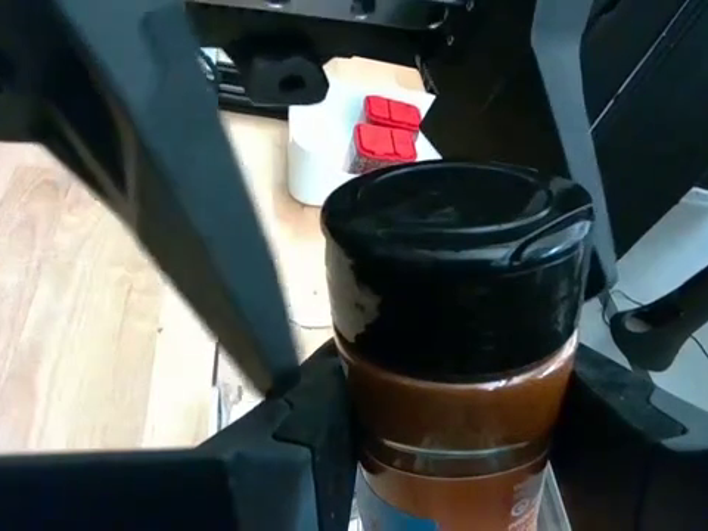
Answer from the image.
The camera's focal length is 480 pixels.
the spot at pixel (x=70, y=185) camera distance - 475 mm
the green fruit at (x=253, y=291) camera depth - green fruit not visible
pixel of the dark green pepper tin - dark green pepper tin not found
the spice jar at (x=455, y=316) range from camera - 66 mm
